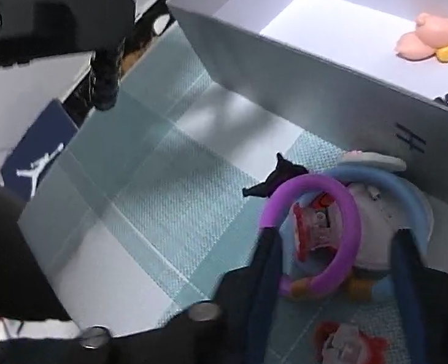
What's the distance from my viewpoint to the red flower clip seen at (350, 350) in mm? ~119 mm
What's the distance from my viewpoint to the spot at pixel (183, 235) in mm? ~187 mm
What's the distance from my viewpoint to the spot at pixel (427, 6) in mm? ~165 mm
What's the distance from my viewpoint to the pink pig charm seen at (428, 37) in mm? ~158 mm
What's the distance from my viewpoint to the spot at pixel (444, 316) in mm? ~68 mm
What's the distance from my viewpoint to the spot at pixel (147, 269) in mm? ~187 mm
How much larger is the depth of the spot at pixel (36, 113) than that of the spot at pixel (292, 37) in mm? ~736 mm
